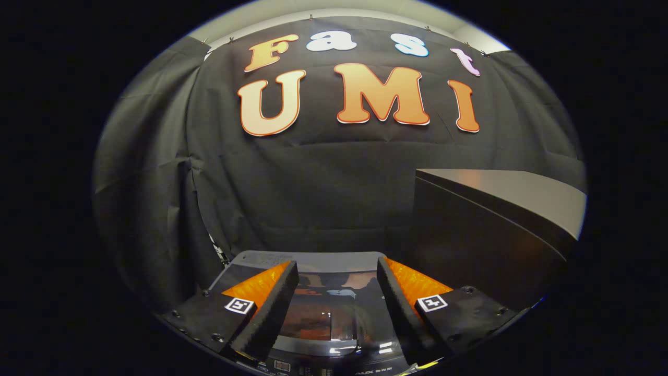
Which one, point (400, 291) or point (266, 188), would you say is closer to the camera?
point (400, 291)

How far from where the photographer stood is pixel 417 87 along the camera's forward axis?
1.816 feet

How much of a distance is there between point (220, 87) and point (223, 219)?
2.676ft

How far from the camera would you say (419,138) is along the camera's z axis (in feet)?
2.009

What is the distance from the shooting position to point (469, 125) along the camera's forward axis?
58.9 cm

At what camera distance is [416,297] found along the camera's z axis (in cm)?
7.5

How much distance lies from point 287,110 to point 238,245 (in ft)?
2.566

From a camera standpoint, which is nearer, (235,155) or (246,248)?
(235,155)

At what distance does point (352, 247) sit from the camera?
0.735m

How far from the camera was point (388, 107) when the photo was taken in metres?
0.584

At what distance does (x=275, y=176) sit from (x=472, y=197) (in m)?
0.678

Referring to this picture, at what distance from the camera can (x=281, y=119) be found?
608mm

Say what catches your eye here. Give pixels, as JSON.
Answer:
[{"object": "washing machine", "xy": [329, 313]}]

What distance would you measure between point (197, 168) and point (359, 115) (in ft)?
2.573

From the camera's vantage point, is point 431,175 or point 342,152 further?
point 342,152

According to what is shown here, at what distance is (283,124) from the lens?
0.613m

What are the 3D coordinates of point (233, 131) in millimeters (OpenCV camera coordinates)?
(-484, -334, 630)

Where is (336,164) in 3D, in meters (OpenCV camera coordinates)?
(-0.008, -0.135, 0.648)
